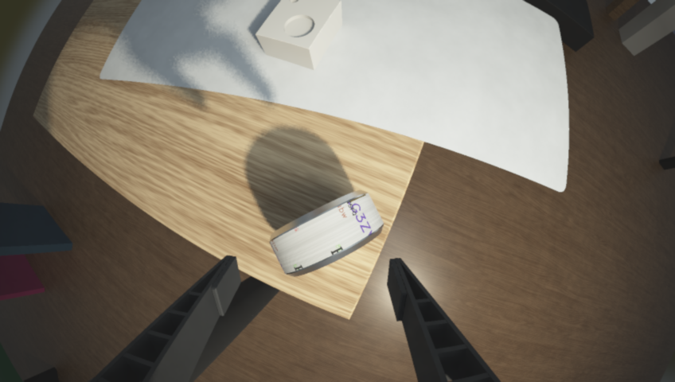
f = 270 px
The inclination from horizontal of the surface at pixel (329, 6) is 0 deg.
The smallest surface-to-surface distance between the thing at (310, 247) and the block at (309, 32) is 14 cm.
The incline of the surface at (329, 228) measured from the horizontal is 8 deg.
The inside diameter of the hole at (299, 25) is 3 cm.
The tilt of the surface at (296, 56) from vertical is 0 deg.
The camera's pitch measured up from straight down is 5 deg.
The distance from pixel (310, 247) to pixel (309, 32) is 20 cm.
